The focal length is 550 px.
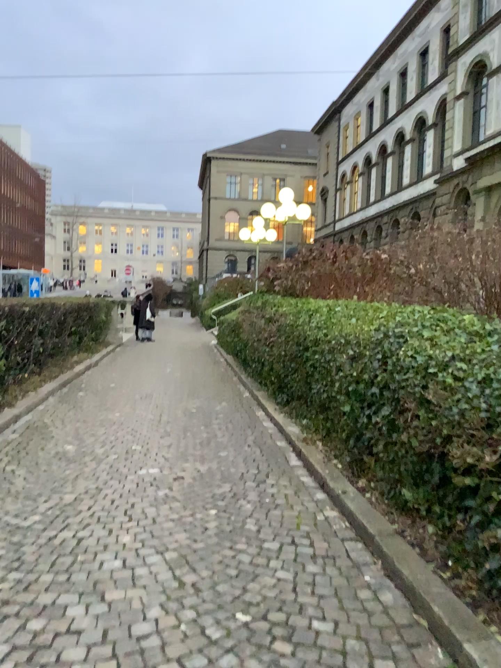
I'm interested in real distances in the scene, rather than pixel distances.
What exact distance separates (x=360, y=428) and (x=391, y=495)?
31.7 inches

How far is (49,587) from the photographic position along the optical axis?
8.83 ft

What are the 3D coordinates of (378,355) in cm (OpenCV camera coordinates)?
(102, 22, 438)

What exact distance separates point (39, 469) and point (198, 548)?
206cm

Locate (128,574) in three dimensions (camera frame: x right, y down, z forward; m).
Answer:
(-0.62, 1.27, 2.83)

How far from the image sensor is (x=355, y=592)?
107 inches

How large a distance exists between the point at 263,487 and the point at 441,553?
61.2 inches

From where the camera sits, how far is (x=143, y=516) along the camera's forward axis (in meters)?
3.57

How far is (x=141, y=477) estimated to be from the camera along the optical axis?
433 cm

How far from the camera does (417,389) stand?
3.51 m

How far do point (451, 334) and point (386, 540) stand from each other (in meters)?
1.45

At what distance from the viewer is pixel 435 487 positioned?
311 cm

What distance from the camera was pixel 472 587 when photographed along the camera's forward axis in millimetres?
2570

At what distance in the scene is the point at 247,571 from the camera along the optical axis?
9.45 feet

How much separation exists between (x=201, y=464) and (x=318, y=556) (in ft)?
5.82

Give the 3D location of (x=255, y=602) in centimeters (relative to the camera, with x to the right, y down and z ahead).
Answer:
(3, 130, 259)

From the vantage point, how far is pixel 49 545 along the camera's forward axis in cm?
315
